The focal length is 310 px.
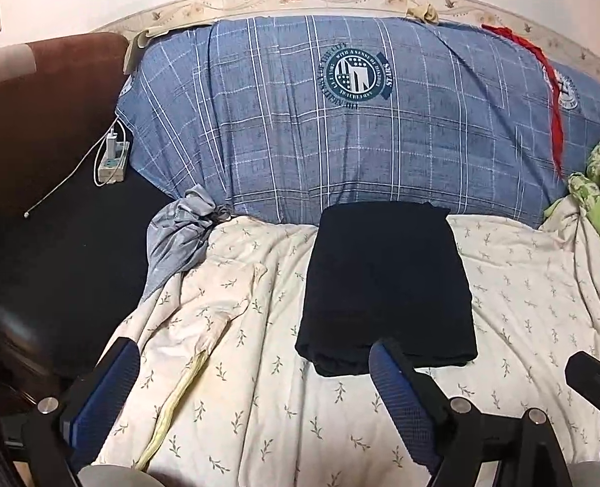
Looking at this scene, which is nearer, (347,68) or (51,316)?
(51,316)

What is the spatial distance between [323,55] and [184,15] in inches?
20.84

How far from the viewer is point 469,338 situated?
33.8 cm

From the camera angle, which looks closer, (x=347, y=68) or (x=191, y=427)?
(x=191, y=427)

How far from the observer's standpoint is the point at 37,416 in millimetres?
50

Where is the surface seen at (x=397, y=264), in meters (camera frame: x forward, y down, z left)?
(0.424, 0.029, -0.138)

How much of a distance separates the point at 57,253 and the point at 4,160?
247 millimetres

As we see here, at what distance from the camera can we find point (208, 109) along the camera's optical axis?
23.52 inches

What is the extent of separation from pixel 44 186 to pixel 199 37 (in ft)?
1.602

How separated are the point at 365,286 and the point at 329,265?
66mm

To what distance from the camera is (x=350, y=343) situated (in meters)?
0.340

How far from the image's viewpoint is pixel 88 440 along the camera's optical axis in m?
0.054

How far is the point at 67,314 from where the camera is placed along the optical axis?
33.5 centimetres

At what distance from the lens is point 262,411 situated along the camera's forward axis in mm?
312

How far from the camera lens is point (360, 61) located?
1.839 feet

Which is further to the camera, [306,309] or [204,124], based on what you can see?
[204,124]

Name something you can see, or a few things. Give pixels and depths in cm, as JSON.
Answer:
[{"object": "cream leaf-print quilt", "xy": [311, 420], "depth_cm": 30.4}, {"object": "dark navy garment", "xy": [388, 285], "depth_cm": 39.9}]

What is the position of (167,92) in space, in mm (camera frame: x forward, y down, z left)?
(597, -349, 287)
